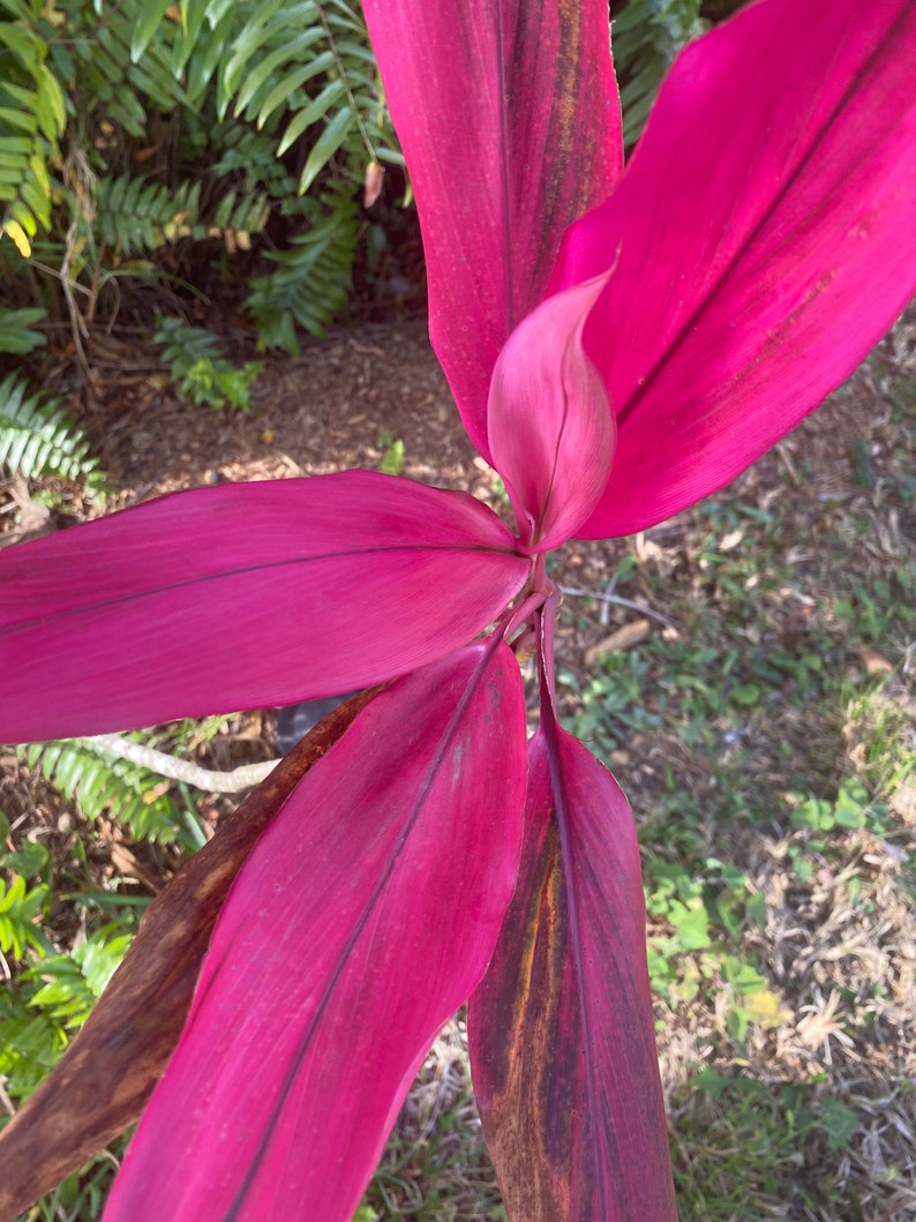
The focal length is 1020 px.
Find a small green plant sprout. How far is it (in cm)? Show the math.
Pixel: (204, 367)
Endpoints: (157, 327), (250, 407)
Size in the image = sqrt((250 - 157)^2 + (407 - 327)^2) = 123 px
Actual size ≈ 15.9 cm
Distance = focal length * actual size / size in the image = 1020 * 15.9 / 123 = 131.9 cm
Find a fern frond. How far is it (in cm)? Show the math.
Pixel: (308, 275)
Endpoints: (268, 346), (351, 197)
Size in the image = sqrt((351 - 268)^2 + (346 - 197)^2) = 171 px
Actual size ≈ 22.2 cm
Distance = focal length * actual size / size in the image = 1020 * 22.2 / 171 = 132.4 cm
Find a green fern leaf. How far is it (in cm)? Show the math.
Pixel: (109, 787)
Endpoints: (29, 744), (181, 826)
Size in the image = sqrt((181 - 29)^2 + (826 - 744)^2) = 173 px
Actual size ≈ 16.9 cm
Distance = focal length * actual size / size in the image = 1020 * 16.9 / 173 = 99.6 cm
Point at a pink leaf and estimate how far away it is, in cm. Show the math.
Pixel: (553, 419)
Endpoints: (547, 549), (557, 294)
Size in the image = sqrt((557 - 547)^2 + (549 - 294)^2) = 255 px
Actual size ≈ 13.5 cm
Distance = focal length * actual size / size in the image = 1020 * 13.5 / 255 = 54.0 cm
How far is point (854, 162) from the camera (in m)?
0.48
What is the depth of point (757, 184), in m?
0.49
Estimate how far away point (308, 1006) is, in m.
0.53
